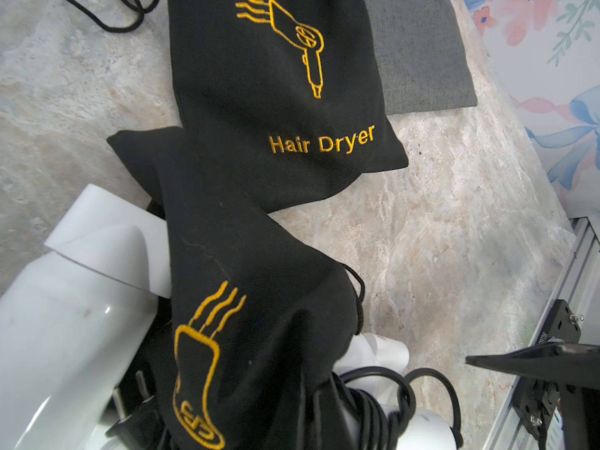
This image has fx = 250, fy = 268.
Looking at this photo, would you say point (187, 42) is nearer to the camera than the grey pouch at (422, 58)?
Yes.

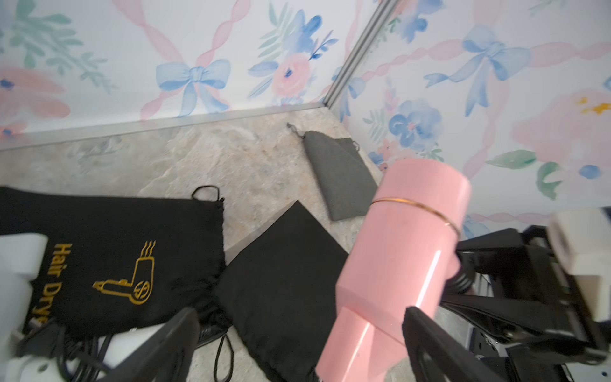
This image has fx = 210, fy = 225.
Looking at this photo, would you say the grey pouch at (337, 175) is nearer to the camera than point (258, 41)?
No.

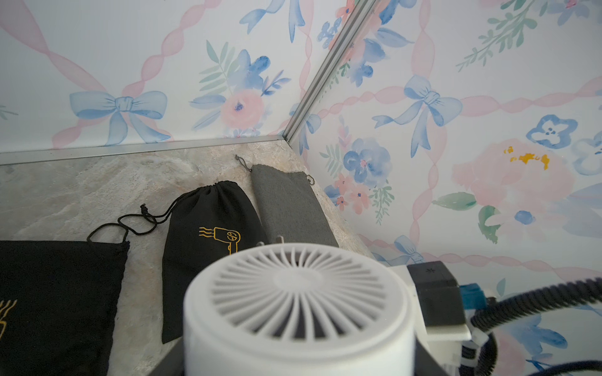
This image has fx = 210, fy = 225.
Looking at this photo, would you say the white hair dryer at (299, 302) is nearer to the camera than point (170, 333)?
Yes.

